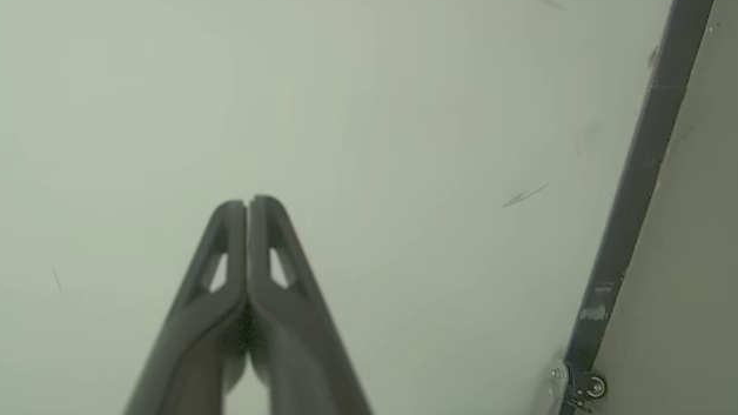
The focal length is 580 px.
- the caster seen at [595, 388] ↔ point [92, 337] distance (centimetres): 75
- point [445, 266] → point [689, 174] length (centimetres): 29
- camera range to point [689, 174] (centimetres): 78
